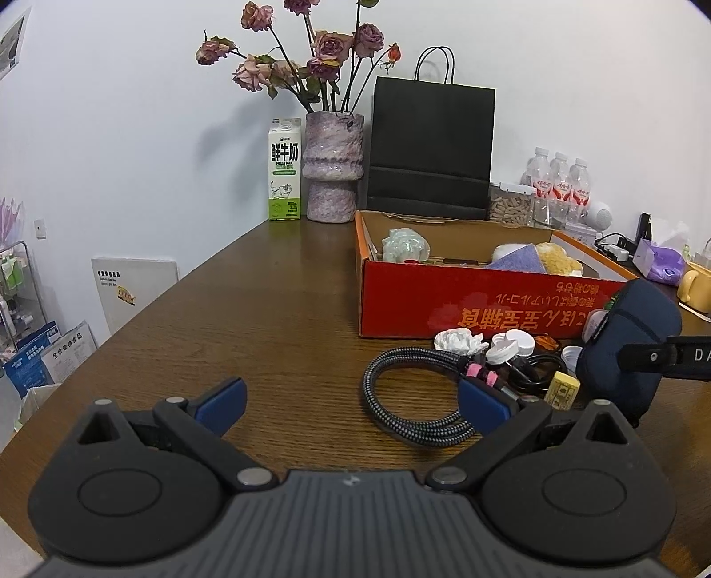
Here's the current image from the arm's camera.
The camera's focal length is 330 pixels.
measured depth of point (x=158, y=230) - 88.9 centimeters
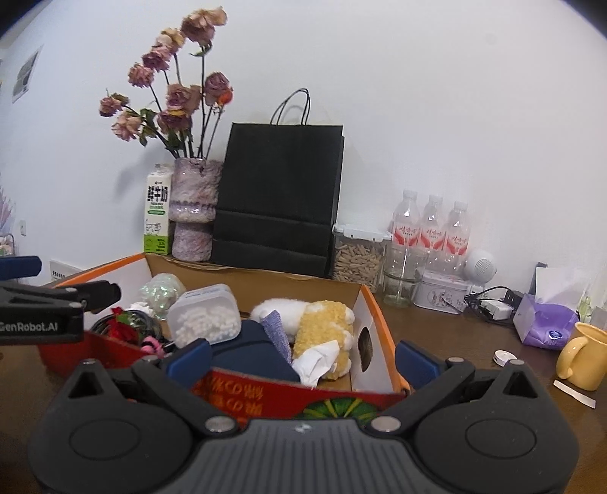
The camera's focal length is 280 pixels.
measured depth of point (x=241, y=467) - 4.2 centimeters
